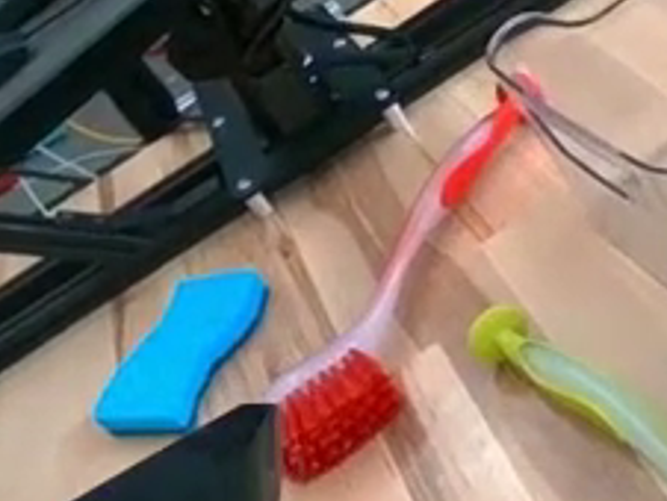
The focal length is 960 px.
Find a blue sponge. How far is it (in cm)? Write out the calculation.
Position in the image: (146, 405)
Edge pixels: (129, 435), (240, 268)
Apparent span = √((240 - 129)² + (435 - 268)²) = 201 px
Real span ≈ 11.6 cm
Distance = focal length × real span / apparent span = 960 × 11.6 / 201 = 55.4 cm
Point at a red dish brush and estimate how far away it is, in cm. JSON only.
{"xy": [337, 393], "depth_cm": 44.0}
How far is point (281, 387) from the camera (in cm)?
45.5
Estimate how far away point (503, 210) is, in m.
0.523
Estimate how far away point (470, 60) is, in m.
0.647
